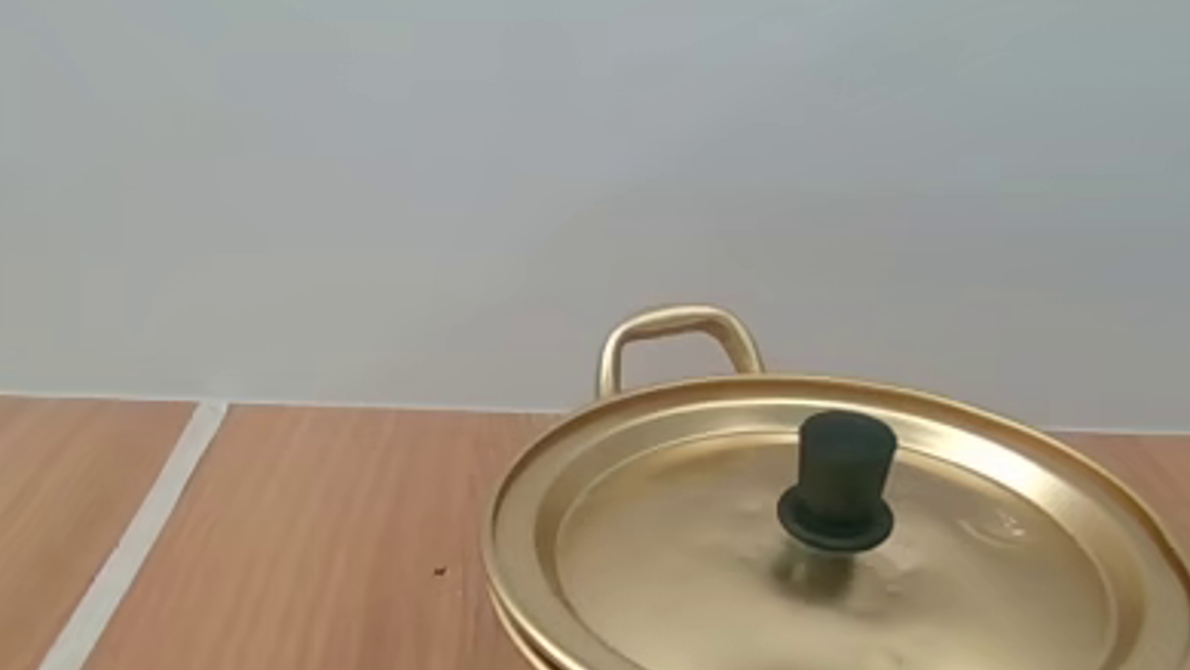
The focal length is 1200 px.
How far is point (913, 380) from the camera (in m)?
0.490
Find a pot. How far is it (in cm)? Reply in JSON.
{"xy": [858, 634], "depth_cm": 25.4}
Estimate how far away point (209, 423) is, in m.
0.474
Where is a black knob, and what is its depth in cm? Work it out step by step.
Location: (836, 512)
Edges: (833, 552), (839, 411)
Size in the image = √((839 - 833)² + (552 - 411)²) = 141 px
Real size ≈ 3.3 cm
Distance from the camera = focal length × real size / size in the image = 1200 × 3.3 / 141 = 28.1 cm
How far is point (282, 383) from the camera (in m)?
0.485
